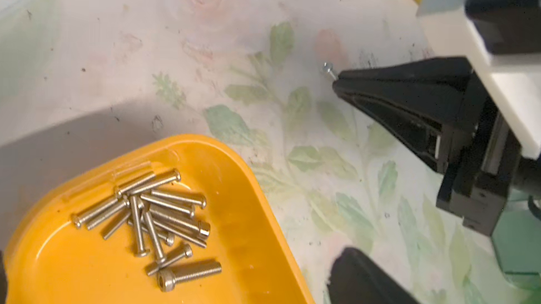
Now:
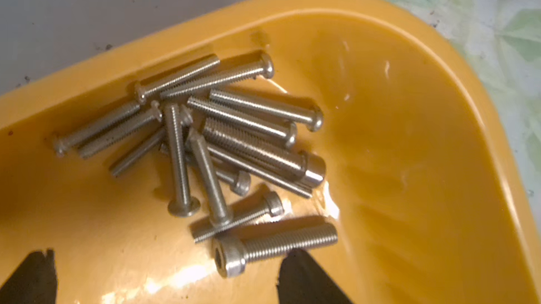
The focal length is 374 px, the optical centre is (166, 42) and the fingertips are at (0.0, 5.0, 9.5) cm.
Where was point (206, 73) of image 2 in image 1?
[149, 180]
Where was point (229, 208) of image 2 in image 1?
[165, 254]
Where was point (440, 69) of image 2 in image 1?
[239, 168]
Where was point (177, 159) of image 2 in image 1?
[137, 226]
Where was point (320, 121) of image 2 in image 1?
[204, 203]
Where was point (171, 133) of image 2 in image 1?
[133, 213]
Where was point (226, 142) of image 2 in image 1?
[160, 217]
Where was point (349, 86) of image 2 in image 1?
[217, 186]
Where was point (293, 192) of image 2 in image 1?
[197, 244]
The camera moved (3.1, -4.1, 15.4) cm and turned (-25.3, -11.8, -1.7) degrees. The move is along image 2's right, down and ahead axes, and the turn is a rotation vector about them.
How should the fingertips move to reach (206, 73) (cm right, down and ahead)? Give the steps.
Match in image 1: (149, 180)
Lens distortion: small, but non-square pixels can throw off triangulation
Depth by eye ≈ 13.9 cm
Right of the camera = (x − centre x) × depth / focal length = (206 − 166) × 13.9 / 374 = 1.5 cm
Down from the camera = (y − centre y) × depth / focal length = (73 − 42) × 13.9 / 374 = 1.2 cm
From the fingertips = (right, down, depth) − fingertips = (1.5, 1.2, 13.9) − (0.0, 5.0, 9.5) = (1.5, -3.8, 4.4) cm
If I closed now, would that point be between the fingertips? no
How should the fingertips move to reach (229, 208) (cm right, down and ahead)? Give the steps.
Match in image 1: (165, 254)
Lens distortion: small, but non-square pixels can throw off triangulation
Depth by eye ≈ 14.0 cm
Right of the camera ≈ 2.4 cm
Down from the camera ≈ 5.8 cm
From the fingertips = (right, down, depth) − fingertips = (2.4, 5.8, 14.0) − (0.0, 5.0, 9.5) = (2.4, 0.8, 4.5) cm
If I closed now, would that point be between the fingertips? no
